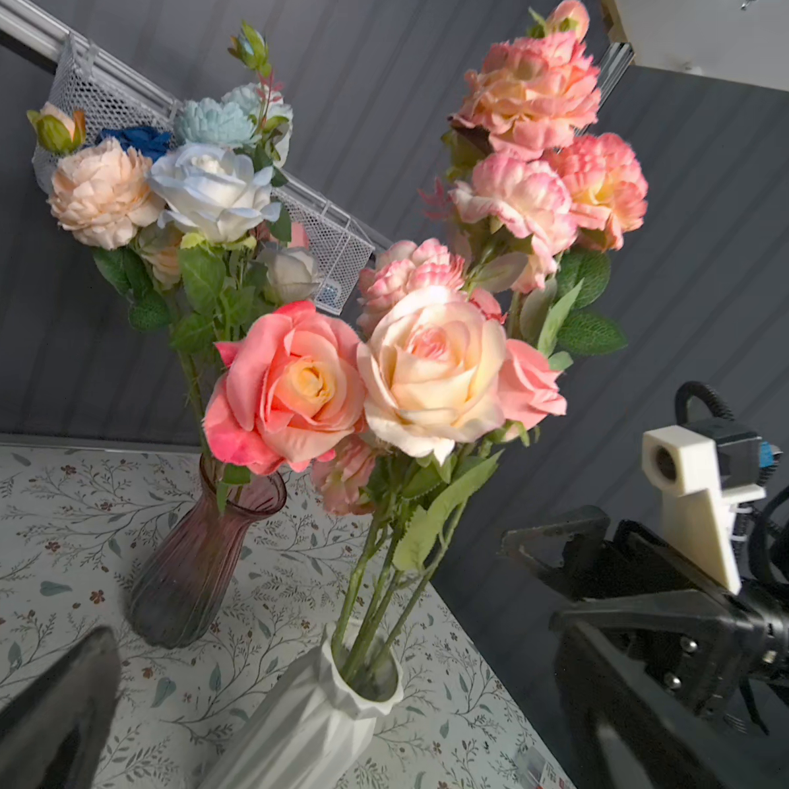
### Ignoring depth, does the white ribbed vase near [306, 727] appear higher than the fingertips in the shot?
no

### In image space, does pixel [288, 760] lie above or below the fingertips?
below

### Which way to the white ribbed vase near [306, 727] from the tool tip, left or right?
left

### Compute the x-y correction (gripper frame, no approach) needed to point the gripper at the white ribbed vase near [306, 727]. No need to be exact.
left: 2 cm; down: 25 cm

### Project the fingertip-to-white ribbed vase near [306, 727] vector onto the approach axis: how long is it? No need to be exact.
approximately 12 cm

